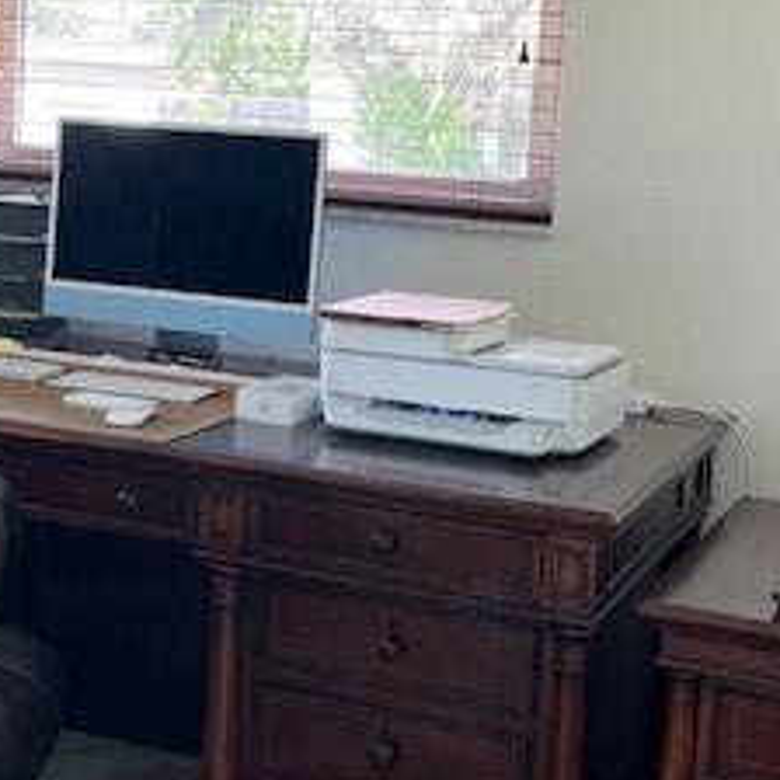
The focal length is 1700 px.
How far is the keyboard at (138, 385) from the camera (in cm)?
274.6
